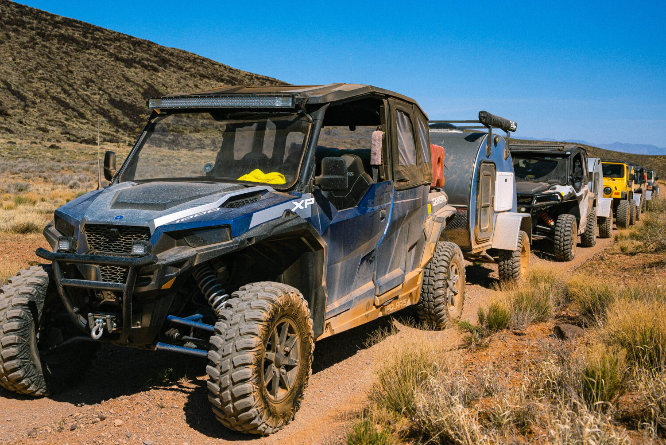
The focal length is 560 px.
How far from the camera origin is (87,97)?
5041 centimetres

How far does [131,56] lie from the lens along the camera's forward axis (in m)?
59.3

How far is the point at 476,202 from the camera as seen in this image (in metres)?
8.60

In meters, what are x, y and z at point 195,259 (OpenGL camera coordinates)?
(-0.88, -0.23, -3.62)

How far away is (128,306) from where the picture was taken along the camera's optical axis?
3.62 meters

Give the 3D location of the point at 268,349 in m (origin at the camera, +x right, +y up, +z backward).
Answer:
(-0.45, -0.88, -3.95)

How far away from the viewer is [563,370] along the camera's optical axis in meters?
3.83

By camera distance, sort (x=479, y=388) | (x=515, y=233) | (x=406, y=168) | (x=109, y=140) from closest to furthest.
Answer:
(x=479, y=388) → (x=406, y=168) → (x=515, y=233) → (x=109, y=140)

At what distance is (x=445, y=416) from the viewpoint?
3.35 metres

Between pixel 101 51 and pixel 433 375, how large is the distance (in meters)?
61.7

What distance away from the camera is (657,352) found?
4.30 meters

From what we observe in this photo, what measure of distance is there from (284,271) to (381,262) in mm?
1281

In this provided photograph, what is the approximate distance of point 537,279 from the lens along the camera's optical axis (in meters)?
9.05

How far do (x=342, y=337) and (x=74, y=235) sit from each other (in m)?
3.49

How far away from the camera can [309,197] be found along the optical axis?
4336mm

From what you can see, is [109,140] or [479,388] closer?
[479,388]

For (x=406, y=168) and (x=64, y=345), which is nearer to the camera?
(x=64, y=345)

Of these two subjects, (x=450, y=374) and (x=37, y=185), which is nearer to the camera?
(x=450, y=374)

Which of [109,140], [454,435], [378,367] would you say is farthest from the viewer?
[109,140]

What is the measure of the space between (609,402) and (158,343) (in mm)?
3009

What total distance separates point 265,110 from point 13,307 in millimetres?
2427

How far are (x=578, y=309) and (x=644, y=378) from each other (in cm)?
336

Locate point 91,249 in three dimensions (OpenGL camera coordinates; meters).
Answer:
(-1.63, -0.18, -3.82)
